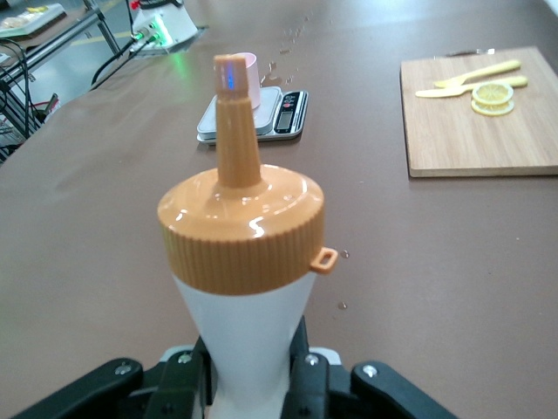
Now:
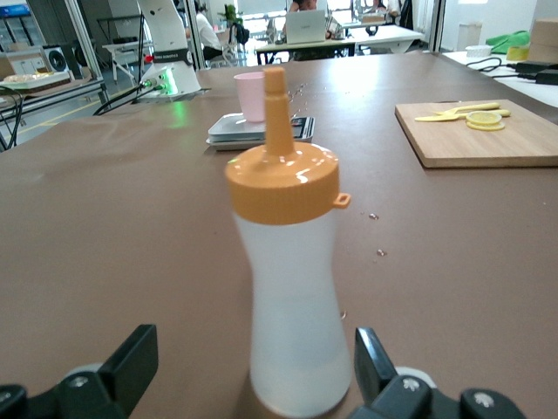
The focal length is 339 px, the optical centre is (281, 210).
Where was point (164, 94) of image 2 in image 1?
[158, 46]
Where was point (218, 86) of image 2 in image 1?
[216, 21]
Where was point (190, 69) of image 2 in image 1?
[181, 10]
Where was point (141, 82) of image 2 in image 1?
[133, 33]
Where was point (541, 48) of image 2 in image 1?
out of view
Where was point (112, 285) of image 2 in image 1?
[121, 335]
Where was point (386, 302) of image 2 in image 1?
hidden
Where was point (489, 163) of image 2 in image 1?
[479, 173]
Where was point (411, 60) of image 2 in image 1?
out of view
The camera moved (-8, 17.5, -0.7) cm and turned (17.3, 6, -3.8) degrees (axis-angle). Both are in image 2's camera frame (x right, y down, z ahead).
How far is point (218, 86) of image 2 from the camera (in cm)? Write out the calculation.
Same point in image 1: (216, 21)
Lens distortion: small
Without the rotation = (216, 21) rotated by (-17.3, -6, 3.8) degrees = (196, 132)
Disparity in y = 132 - 86 = 46 px
Pixels from centre = 132 - 210 = -78 px
Depth = (focal length · move down - pixels from centre · move ahead) / disparity = (339 · 17.5 - (-78) · (-0.7)) / 46 = (5932.5 - 54.6) / 46 = 5877.9 / 46 = 127.8 cm
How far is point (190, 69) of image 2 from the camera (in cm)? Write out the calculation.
Same point in image 1: (181, 10)
Lens distortion: small
Without the rotation = (181, 10) rotated by (-17.3, -6, 3.8) degrees = (165, 120)
Disparity in y = 120 - 69 = 51 px
Pixels from centre = 120 - 210 = -90 px
Depth = (focal length · move down - pixels from centre · move ahead) / disparity = (339 · 17.5 - (-90) · (-0.7)) / 51 = (5932.5 - 63) / 51 = 5869.5 / 51 = 115.1 cm
